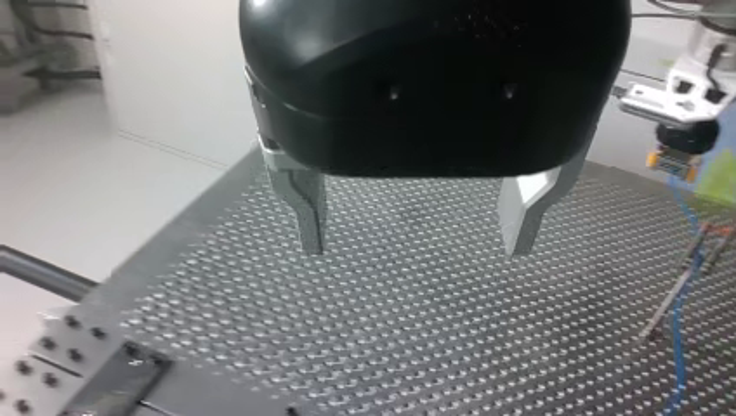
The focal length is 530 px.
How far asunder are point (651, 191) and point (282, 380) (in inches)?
27.89

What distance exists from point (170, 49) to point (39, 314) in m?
0.856

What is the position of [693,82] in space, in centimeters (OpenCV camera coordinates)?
(36.0, -16.0, 59.6)

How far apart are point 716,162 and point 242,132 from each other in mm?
1346

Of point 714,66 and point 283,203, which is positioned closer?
point 714,66

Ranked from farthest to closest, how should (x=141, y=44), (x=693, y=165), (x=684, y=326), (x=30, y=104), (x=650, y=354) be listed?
(x=30, y=104), (x=141, y=44), (x=693, y=165), (x=684, y=326), (x=650, y=354)

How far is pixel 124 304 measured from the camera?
556mm

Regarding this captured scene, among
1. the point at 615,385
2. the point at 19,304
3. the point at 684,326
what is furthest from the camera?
the point at 19,304

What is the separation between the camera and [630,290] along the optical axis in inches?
27.14

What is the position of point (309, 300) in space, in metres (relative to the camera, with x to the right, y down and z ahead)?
(-0.073, 0.087, 0.597)

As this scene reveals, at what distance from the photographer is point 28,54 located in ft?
6.417

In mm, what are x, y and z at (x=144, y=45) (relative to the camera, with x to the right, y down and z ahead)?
(-719, -561, 1662)

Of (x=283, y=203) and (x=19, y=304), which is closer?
(x=283, y=203)

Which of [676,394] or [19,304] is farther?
[19,304]

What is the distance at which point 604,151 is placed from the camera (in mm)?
1387

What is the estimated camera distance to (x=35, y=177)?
170.2 centimetres

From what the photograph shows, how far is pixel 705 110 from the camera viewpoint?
58.9 cm

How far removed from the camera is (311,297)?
1.975 ft

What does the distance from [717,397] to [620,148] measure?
0.924m

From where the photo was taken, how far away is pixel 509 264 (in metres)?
0.695

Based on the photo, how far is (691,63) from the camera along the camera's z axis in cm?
59.8

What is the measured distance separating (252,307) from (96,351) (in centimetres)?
15.3

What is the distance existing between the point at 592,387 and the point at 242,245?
43.0 cm
